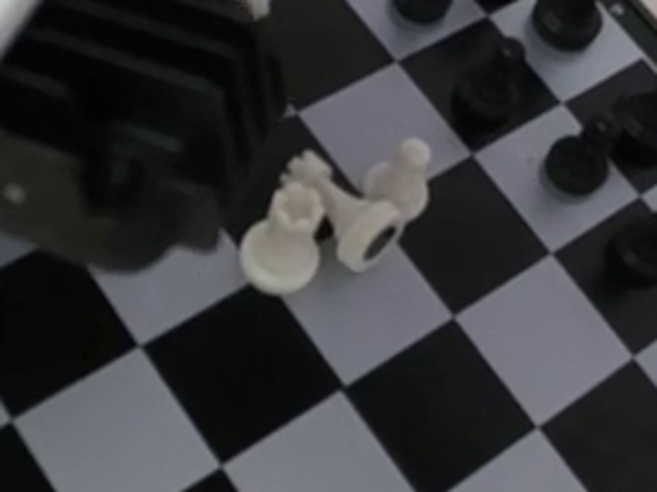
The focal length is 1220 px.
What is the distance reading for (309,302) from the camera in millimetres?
273

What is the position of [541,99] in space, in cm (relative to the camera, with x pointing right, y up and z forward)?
(5.5, 3.8, 31.1)

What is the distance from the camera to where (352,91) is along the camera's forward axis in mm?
300

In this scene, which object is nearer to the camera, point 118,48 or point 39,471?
point 118,48

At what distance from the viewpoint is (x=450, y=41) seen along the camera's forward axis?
0.314 m

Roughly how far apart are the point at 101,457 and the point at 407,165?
92 mm

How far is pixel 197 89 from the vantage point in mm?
115

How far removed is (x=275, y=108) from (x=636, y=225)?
17.2 centimetres

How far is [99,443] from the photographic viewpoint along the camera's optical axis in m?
0.250

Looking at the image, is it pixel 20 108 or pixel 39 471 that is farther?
pixel 39 471

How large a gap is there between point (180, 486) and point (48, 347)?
4.1 cm

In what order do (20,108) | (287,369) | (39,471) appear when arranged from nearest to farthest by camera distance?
(20,108) → (39,471) → (287,369)

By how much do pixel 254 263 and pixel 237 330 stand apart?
1.5 cm

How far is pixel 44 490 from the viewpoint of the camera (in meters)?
0.243

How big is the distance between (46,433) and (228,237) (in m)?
0.061

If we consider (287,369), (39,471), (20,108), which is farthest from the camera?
(287,369)

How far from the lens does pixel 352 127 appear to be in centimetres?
29.6

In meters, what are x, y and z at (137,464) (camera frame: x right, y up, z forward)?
(-0.040, -0.045, 0.249)

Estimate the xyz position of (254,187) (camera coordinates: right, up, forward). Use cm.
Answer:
(-1.7, 1.4, 28.3)

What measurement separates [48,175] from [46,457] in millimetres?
144

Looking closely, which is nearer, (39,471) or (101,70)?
(101,70)

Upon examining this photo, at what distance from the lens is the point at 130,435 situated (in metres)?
0.251

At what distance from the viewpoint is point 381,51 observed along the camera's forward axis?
308 mm
